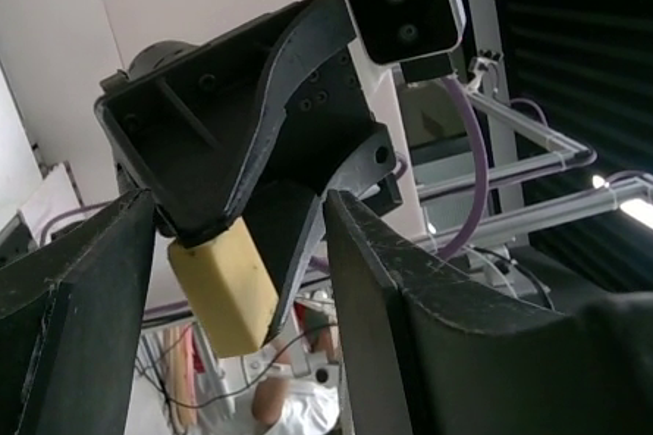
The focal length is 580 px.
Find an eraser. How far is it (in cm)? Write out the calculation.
Location: (225, 287)
Edge pixels: (206, 241), (256, 350)
Size in the image = √((256 − 206)² + (350 − 241)²) = 120 px
Actual size ≈ 3.1 cm
Depth = focal length × actual size / size in the image = 580 × 3.1 / 120 = 15.0 cm
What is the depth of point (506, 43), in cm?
418.7
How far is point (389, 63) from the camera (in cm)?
25.7
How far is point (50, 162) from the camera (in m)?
0.913
